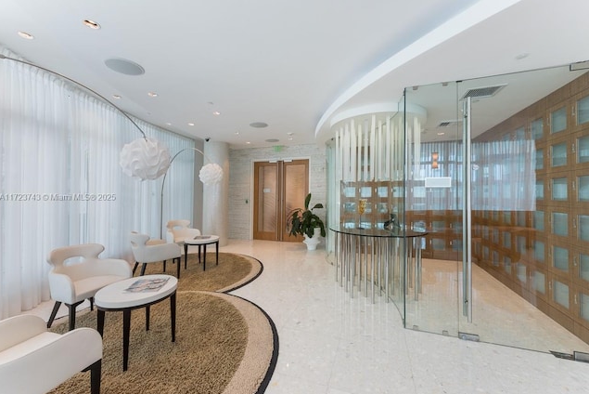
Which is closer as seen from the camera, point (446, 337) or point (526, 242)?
point (446, 337)

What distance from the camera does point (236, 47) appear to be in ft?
7.93

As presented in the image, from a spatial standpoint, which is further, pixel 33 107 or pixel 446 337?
pixel 33 107

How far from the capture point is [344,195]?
14.5 ft

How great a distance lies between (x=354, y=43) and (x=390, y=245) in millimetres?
2587

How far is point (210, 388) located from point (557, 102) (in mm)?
4502

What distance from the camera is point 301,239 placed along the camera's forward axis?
23.6 ft

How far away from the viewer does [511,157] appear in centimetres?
339

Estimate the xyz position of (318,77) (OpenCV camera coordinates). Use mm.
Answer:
(313, -1560, 3020)

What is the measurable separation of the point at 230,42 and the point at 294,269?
12.3 ft

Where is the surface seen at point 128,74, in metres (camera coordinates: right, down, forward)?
(-2.16, -1.58, 2.99)

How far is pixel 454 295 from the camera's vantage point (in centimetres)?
303

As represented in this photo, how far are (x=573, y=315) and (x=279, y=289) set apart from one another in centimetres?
337

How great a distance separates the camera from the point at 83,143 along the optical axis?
3.75m

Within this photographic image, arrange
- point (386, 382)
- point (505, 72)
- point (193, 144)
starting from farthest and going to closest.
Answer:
point (193, 144) > point (505, 72) > point (386, 382)

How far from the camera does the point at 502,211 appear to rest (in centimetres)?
367

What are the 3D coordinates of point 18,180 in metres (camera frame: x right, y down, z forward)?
(-3.34, -0.20, 2.77)

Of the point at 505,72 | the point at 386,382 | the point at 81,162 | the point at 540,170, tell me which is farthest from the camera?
the point at 81,162

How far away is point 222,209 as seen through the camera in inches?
258

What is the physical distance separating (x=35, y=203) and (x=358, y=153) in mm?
4616

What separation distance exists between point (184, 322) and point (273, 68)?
3.10 m

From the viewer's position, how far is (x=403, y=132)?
2920 millimetres
